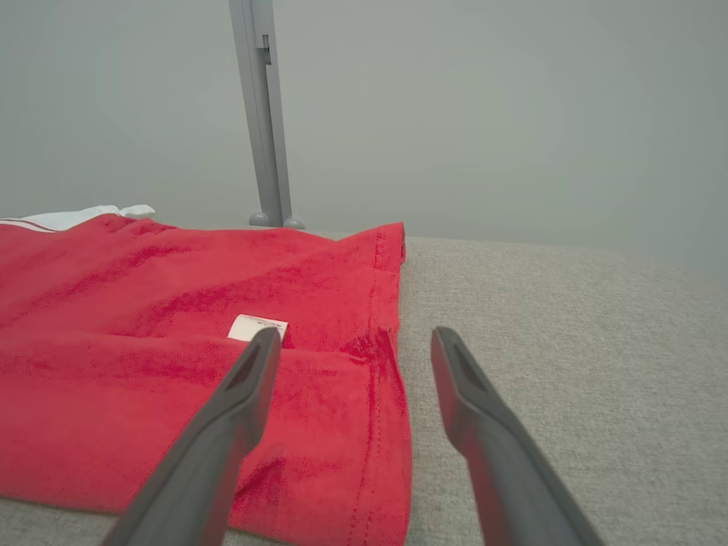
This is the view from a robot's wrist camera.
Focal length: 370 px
measured distance the spot at [318, 79] to the spot at [551, 514] (m) ... 0.572
the spot at [572, 323] ↔ the spot at [680, 41] distance (m) ... 0.432
farthest of the spot at [572, 323] and the spot at [318, 79] ... spot at [318, 79]
farther item, the spot at [374, 418] vs the spot at [551, 514] ... spot at [374, 418]
